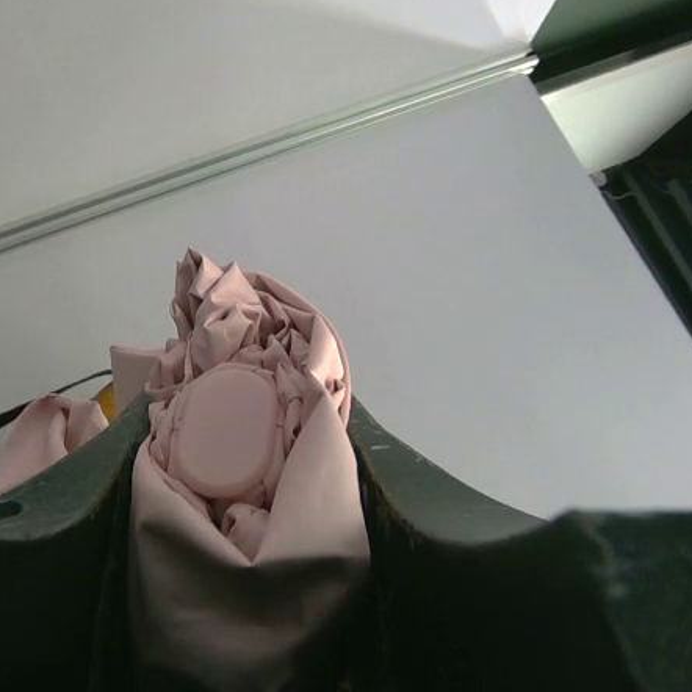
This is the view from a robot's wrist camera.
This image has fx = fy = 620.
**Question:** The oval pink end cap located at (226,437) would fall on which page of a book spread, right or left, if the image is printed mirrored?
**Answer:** right

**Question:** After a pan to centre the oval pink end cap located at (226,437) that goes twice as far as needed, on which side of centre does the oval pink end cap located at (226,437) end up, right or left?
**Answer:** right

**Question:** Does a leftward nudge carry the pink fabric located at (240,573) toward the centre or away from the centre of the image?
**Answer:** away from the centre

